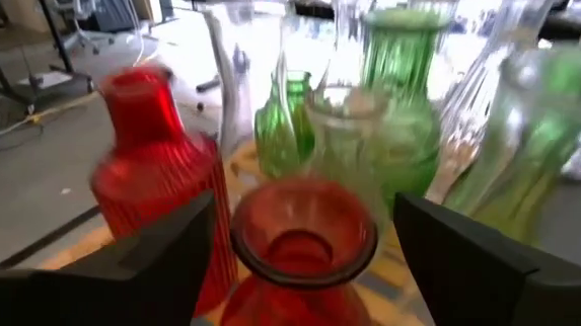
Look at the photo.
Does moving the green vase located at x=405, y=30 to the image centre require increasing its x-coordinate?
Answer:
no
If x were measured rightward from the left edge, which of the red vase located at x=161, y=165 and the image centre would have the higher x, the centre or the object?
Answer:
the centre
If a conveyor moved the green vase located at x=405, y=30 sideways until it reached the gripper, would it carry the green vase located at x=405, y=30 right or left in the camera image?
Answer:
left
Suppose the image is cut down the middle and the two halves trade places. Would the red vase located at x=161, y=165 then sit in the right-hand half?
Answer:
yes
